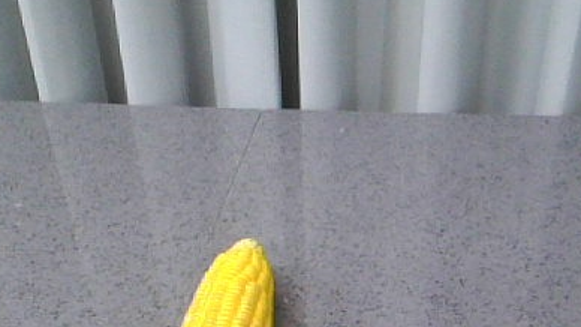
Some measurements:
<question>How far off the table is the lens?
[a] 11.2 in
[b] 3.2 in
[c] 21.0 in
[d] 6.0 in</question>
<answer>[a] 11.2 in</answer>
